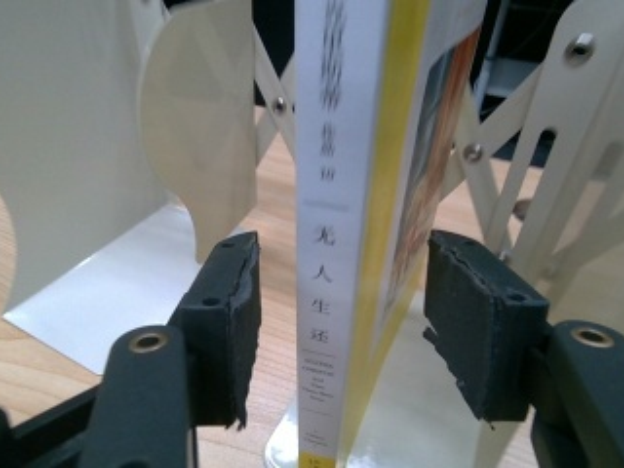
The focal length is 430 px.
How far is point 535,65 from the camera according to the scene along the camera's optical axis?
1.638 metres

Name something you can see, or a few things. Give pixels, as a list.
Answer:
- upright book (365, 194)

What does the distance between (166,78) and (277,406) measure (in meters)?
0.165

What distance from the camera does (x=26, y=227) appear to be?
0.768 ft

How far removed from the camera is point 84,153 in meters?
0.255

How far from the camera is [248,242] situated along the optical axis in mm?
100

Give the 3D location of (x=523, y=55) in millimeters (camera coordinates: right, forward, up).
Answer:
(839, 1675, 708)

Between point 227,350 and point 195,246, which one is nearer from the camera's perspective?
point 227,350

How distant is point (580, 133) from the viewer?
18.2 cm

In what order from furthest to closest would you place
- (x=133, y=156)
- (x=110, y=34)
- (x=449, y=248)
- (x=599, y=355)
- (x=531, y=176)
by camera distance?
(x=531, y=176) > (x=133, y=156) > (x=110, y=34) > (x=449, y=248) > (x=599, y=355)

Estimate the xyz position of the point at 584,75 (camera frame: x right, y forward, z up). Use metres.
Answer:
(0.109, 0.170, 0.064)

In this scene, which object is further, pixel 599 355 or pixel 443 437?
pixel 443 437

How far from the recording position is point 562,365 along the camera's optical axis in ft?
0.210

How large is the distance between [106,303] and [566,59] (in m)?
0.261

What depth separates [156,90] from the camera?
0.657 ft

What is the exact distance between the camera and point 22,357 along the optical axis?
21.8cm

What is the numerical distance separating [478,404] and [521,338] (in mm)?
16

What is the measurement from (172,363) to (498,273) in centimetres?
6.1
